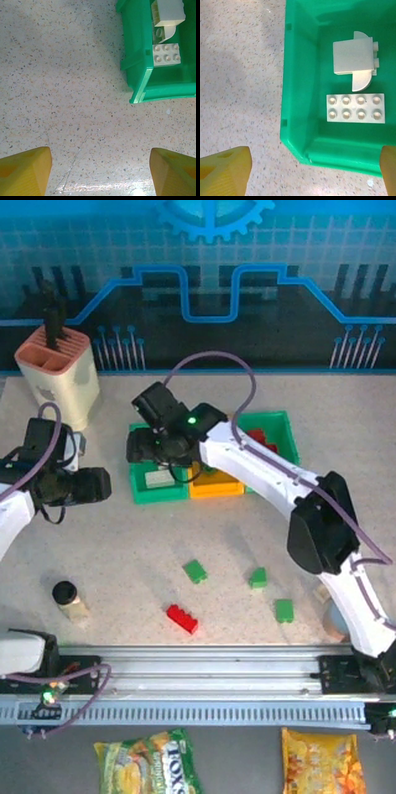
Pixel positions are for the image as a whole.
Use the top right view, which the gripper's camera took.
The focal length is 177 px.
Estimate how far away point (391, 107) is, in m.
0.198
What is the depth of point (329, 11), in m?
0.183
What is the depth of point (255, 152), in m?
0.267
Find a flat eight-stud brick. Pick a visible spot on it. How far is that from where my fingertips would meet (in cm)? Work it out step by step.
Where the fingertips would meet: at (315, 155), depth ≈ 9.3 cm
Flat eight-stud brick: at (355, 108), depth ≈ 19.4 cm
Ahead = object depth - fingertip depth = 19.4 - 9.3 = 10.1 cm
Right of the fingertips ≈ 4.6 cm
Down from the fingertips ≈ -1.4 cm
Distance = √(ahead² + right² + down²) = √(10.1² + 4.6² + (-1.4)²) = 11.2 cm
